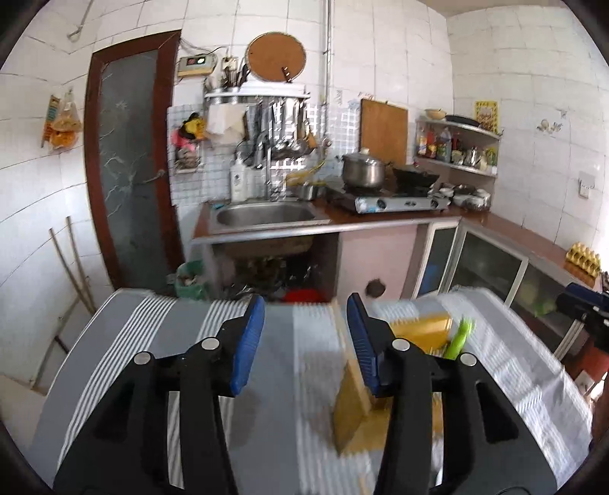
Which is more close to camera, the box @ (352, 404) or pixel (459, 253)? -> the box @ (352, 404)
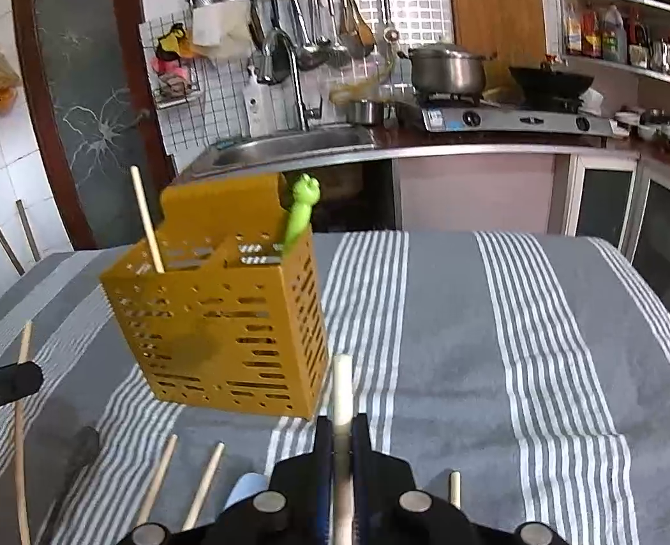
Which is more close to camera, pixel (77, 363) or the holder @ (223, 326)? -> the holder @ (223, 326)
